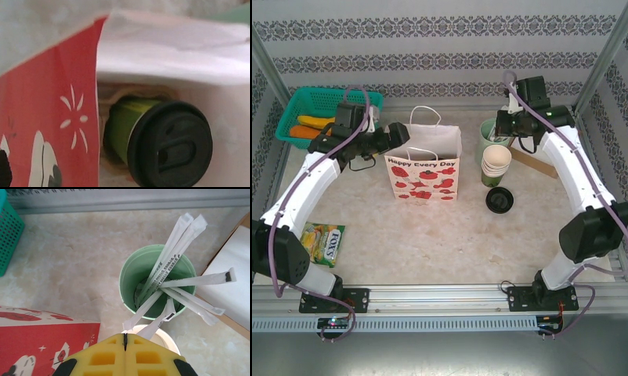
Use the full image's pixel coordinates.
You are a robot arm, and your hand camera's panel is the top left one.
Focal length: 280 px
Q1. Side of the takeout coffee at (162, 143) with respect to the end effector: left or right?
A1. Right

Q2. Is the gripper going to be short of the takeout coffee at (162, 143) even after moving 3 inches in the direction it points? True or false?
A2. True

